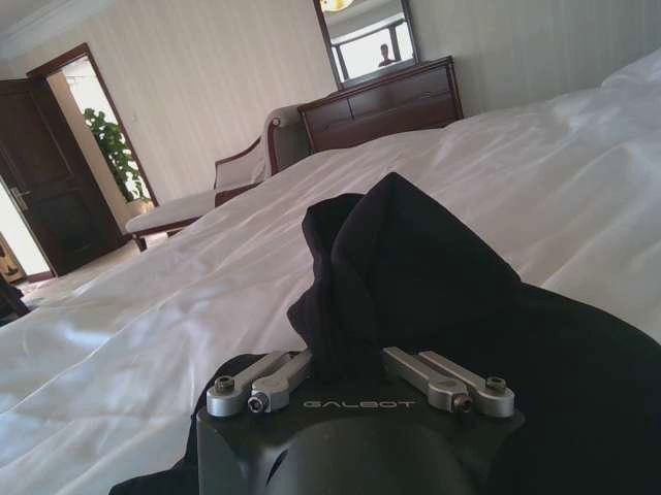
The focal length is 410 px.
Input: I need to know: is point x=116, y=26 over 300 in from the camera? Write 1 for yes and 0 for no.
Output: 0
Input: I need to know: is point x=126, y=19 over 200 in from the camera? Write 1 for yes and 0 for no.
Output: 0
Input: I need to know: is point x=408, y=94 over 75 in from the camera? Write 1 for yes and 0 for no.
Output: 1
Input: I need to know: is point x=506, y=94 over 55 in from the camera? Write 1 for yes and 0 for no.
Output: 1
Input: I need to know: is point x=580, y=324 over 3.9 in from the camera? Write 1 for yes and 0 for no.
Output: 1
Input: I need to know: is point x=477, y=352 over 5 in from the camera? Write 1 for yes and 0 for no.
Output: 1
